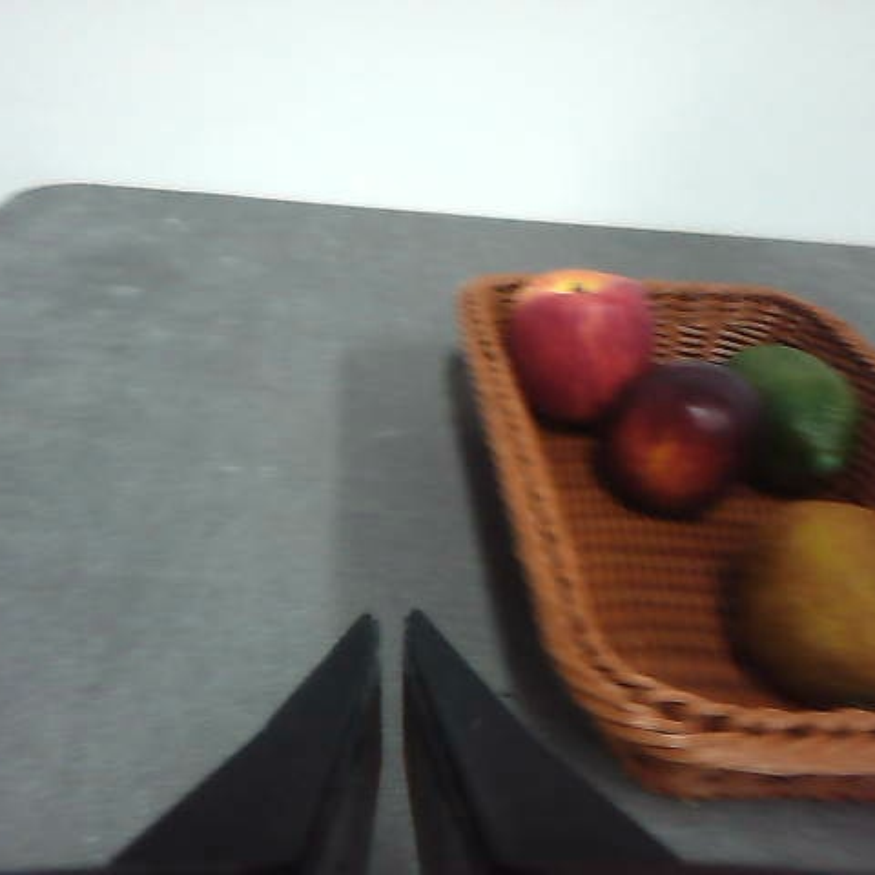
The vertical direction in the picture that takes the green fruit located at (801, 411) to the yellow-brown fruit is down.
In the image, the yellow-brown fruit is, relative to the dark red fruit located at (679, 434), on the right.
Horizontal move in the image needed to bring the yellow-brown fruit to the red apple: left.
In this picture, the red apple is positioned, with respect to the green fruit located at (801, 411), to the left.
